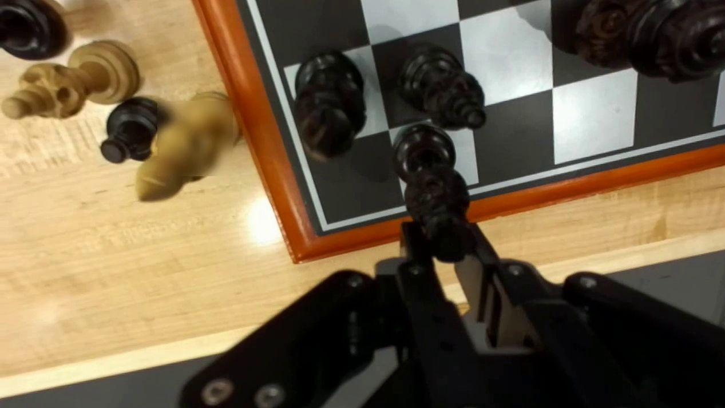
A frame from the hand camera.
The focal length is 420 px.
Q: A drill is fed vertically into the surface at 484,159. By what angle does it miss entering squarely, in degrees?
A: approximately 1°
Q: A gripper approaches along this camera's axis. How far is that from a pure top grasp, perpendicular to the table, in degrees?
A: approximately 27°
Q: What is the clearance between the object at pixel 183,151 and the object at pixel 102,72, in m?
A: approximately 0.018 metres
